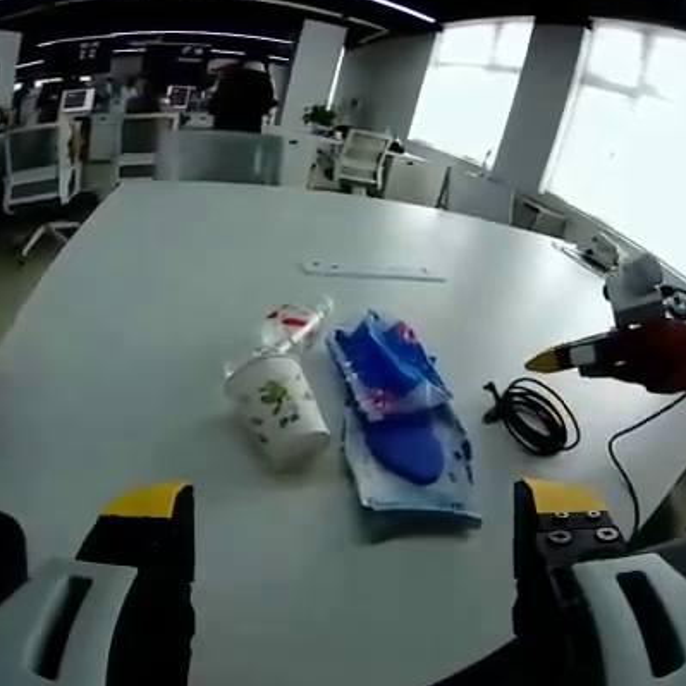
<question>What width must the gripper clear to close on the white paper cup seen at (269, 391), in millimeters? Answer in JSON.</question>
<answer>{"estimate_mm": 60}</answer>
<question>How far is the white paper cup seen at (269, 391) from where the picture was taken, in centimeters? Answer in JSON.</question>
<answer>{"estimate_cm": 28.0}</answer>
